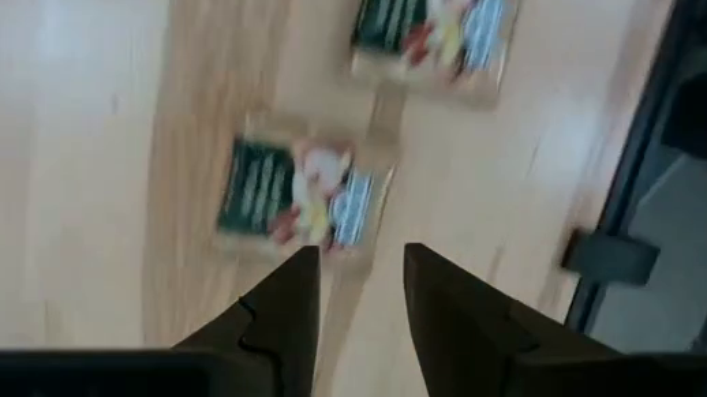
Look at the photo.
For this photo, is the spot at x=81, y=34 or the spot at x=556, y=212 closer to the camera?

The spot at x=81, y=34.

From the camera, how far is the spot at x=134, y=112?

0.169 m.

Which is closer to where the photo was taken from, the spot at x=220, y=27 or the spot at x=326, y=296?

The spot at x=220, y=27.

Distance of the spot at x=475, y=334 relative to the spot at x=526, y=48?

0.179 m.

